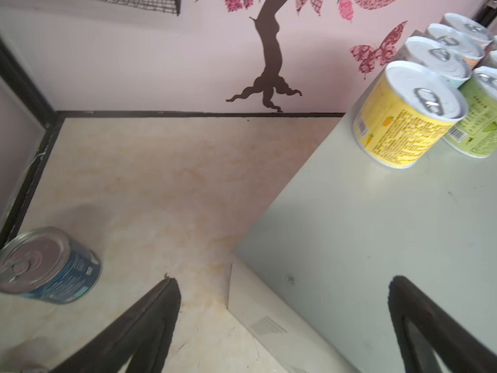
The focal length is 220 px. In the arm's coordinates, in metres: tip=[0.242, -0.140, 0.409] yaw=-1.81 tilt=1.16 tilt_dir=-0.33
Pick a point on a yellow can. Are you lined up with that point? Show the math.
Yellow can: at (414, 105)
Going straight down, the gripper lands at: (238, 343)
Gap right in the image ≈ 0.104 m
Gap up in the image ≈ 0.122 m
Image right, in the arm's axes = (cos(yaw), sin(yaw)) = (cos(-1.81), sin(-1.81)) = (-0.237, -0.972)
Image up, in the arm's axes = (-sin(yaw), cos(yaw)) = (0.972, -0.237)
Move = gap right × image right + gap up × image up = 0.104 × (-0.237, -0.972) + 0.122 × (0.972, -0.237) = (0.094, -0.130) m
Goal = tip + move = (0.242, -0.140) + (0.094, -0.130) = (0.336, -0.270) m
Length of the move = √(0.094² + (-0.130)²) = 0.160 m
Lined up (within 0.02 m)? 0.160 ≥ 0.02, so no
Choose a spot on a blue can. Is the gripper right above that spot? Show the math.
Blue can: at (43, 267)
Going straight down, the gripper lands at: (238, 343)
Gap right in the image ≈ -0.284 m
Gap up in the image ≈ 0.077 m
Image right, in the arm's axes = (cos(yaw), sin(yaw)) = (cos(-1.81), sin(-1.81)) = (-0.237, -0.972)
Image up, in the arm's axes = (-sin(yaw), cos(yaw)) = (0.972, -0.237)
Move = gap right × image right + gap up × image up = -0.284 × (-0.237, -0.972) + 0.077 × (0.972, -0.237) = (0.142, 0.258) m
Goal = tip + move = (0.242, -0.140) + (0.142, 0.258) = (0.384, 0.118) m
Length of the move = √(0.142² + 0.258²) = 0.294 m
Lined up (within 0.02 m)? 0.294 ≥ 0.02, so no
